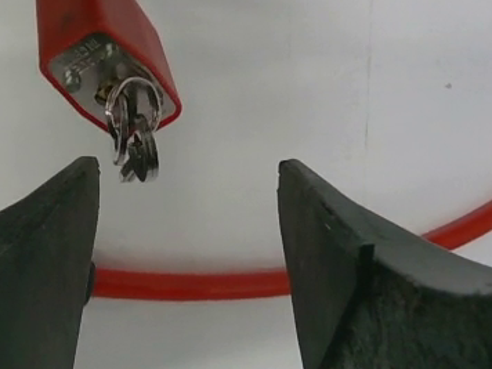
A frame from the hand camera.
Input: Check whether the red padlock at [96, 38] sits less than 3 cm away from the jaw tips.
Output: no
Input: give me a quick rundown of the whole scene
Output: A red padlock with a key and ring at its keyway sits at the upper left over a pale surface. A curved red band runs across the lower part of the view. Two dark gripper fingers come in from the bottom left and right, with nothing held between them.
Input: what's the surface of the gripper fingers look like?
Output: Dark, rough and uneven
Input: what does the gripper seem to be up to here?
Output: Reaching for a padlock
